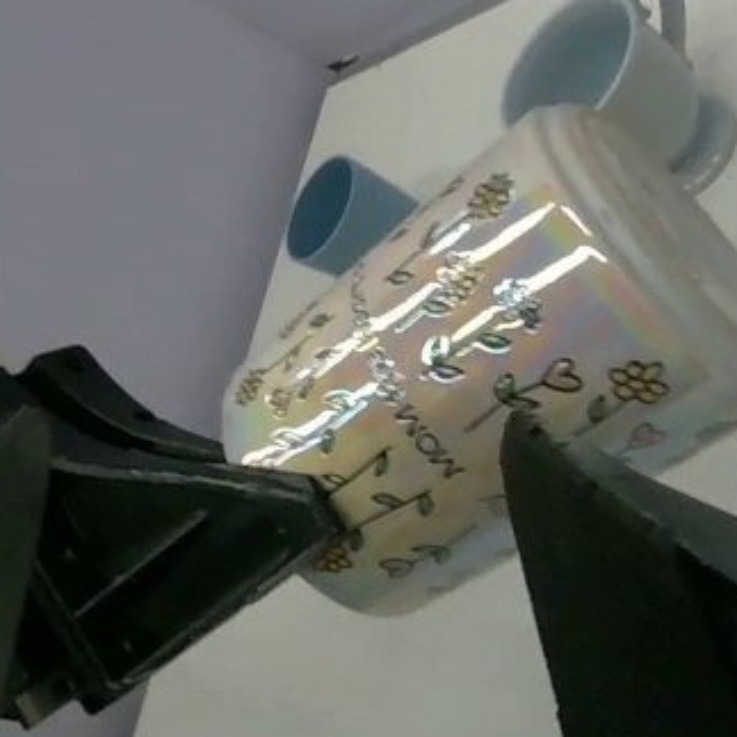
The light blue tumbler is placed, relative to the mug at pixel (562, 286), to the left in this shot.
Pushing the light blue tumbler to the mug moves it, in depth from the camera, closer
